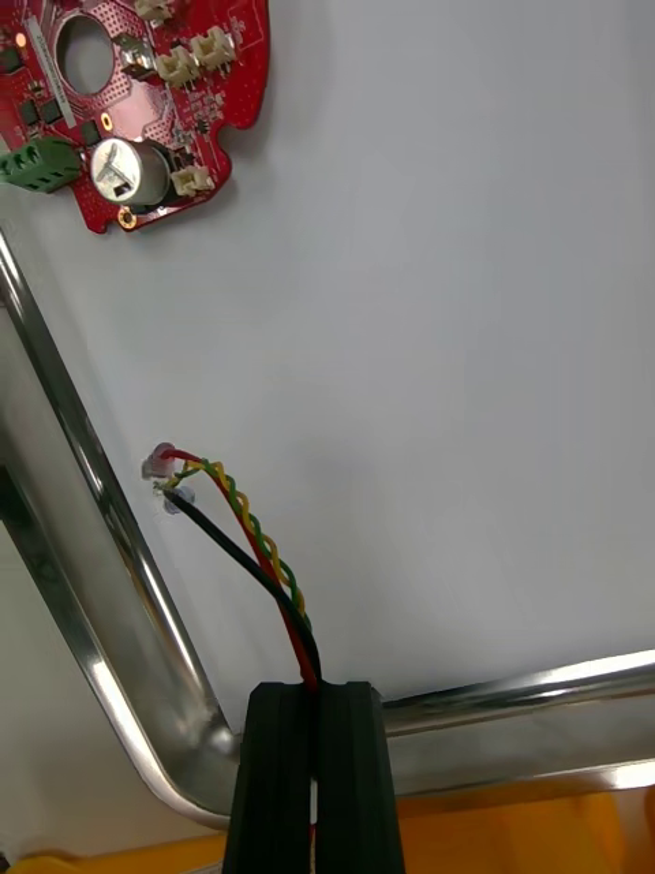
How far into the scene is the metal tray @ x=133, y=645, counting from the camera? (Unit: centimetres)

Approximately 19.4 centimetres

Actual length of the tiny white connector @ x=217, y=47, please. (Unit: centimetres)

Approximately 1.0 centimetres

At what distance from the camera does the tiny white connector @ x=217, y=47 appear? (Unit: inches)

Approximately 5.1 inches

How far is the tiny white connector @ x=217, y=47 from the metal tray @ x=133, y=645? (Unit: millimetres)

Approximately 187 millimetres

